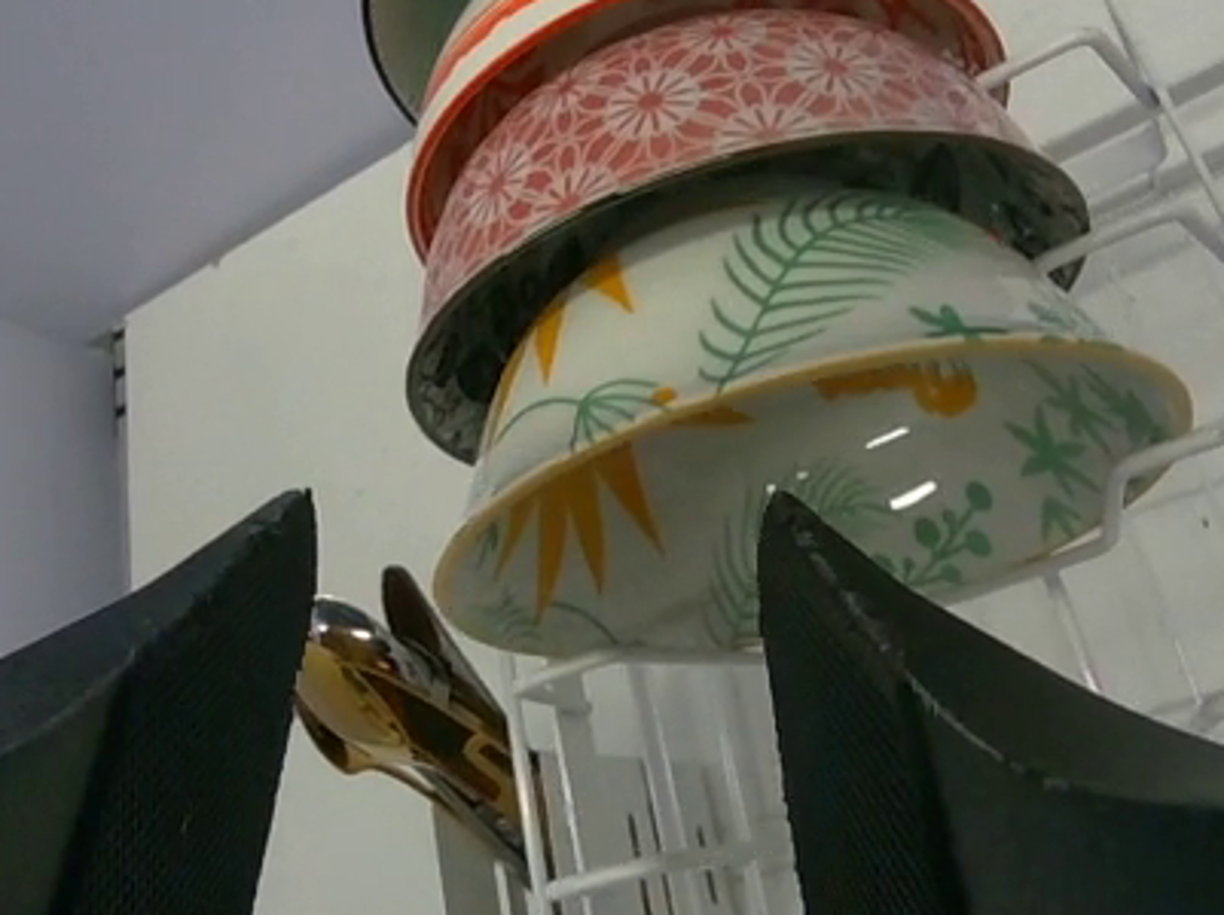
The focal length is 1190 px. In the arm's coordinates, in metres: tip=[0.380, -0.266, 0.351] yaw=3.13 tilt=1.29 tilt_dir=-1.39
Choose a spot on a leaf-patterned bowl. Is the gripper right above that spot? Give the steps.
Leaf-patterned bowl: at (956, 455)
Where the gripper would land: (1098, 753)
Offset right in the image ~ 0.027 m (as if seen from straight overhead; perspective puts the point's pixel left of the landing spot)
Offset up in the image ~ 0.038 m
Image right, in the arm's axes = (cos(yaw), sin(yaw)) = (cos(3.13), sin(3.13)) = (-1.000, 0.012)
Image up, in the arm's axes = (-sin(yaw), cos(yaw)) = (-0.012, -1.000)
Move = offset right * image right + offset up * image up = 0.027 * (-1.000, 0.012) + 0.038 * (-0.012, -1.000) = (-0.027, -0.038) m
Goal = tip + move = (0.380, -0.266) + (-0.027, -0.038) = (0.353, -0.304) m
Length of the move = sqrt((-0.027)**2 + (-0.038)**2) = 0.047 m
Lined up (within 0.02 m)? 0.047 >= 0.02, so no
